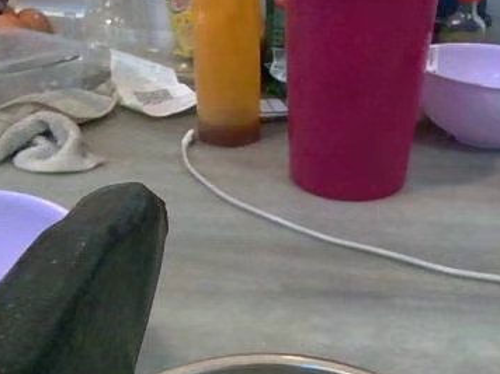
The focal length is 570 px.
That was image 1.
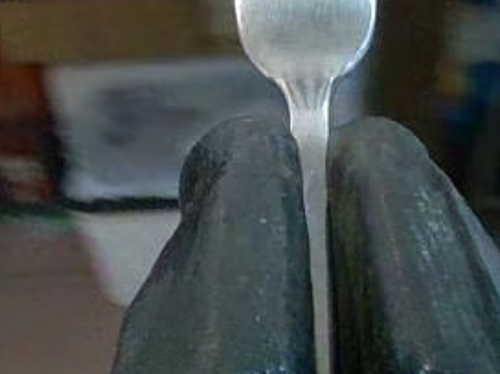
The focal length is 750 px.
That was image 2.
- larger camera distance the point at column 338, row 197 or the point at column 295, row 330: The point at column 338, row 197.
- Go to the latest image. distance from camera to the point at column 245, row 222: 71 millimetres.
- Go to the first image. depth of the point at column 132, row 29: 639 millimetres.
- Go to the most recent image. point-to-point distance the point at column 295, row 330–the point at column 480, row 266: 18 millimetres.
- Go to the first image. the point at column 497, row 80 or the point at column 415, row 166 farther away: The point at column 497, row 80.
